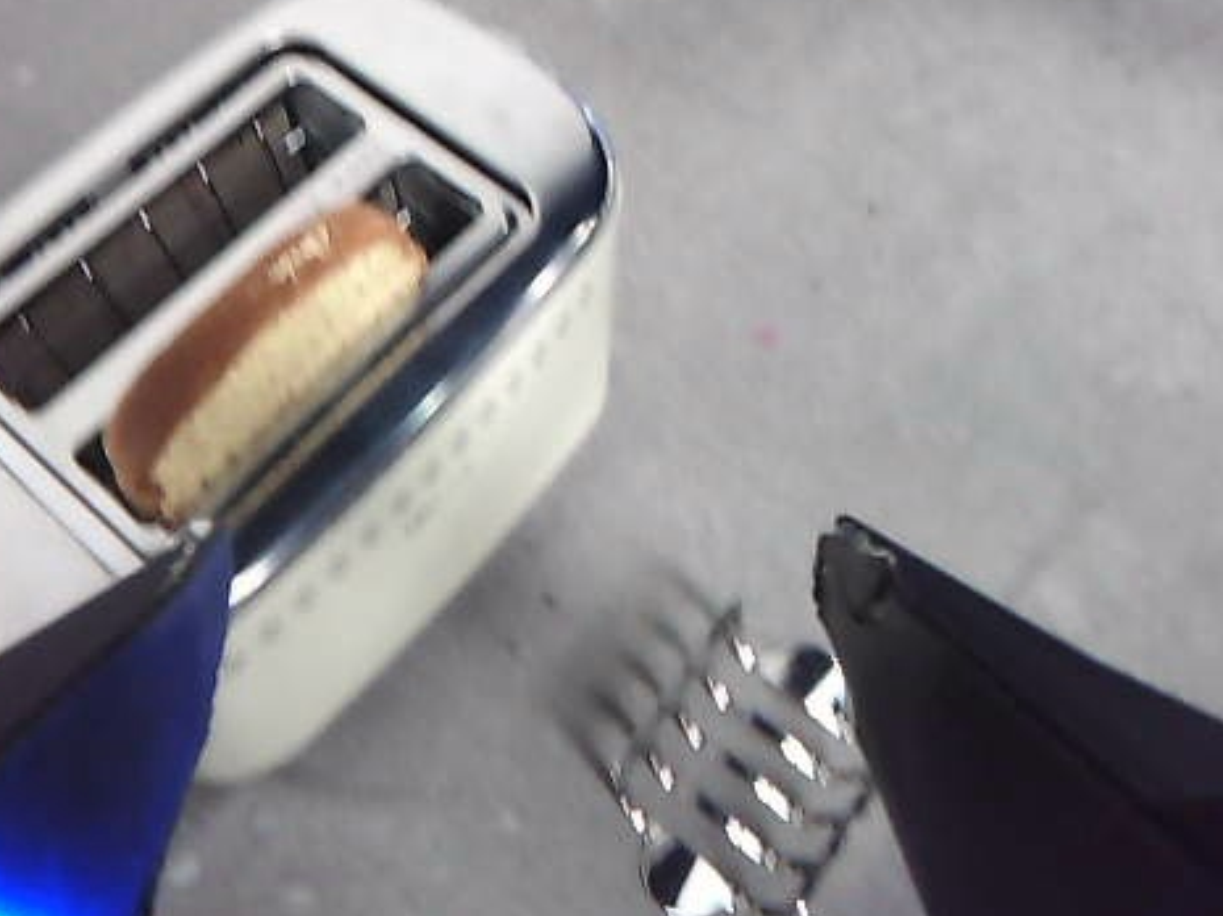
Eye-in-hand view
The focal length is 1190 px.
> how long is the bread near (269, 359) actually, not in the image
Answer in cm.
10.9 centimeters
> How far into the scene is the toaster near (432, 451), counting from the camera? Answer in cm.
36.3 centimeters
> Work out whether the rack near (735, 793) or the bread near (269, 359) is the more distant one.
the rack
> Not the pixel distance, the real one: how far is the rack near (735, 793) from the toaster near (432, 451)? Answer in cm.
20.4 centimeters
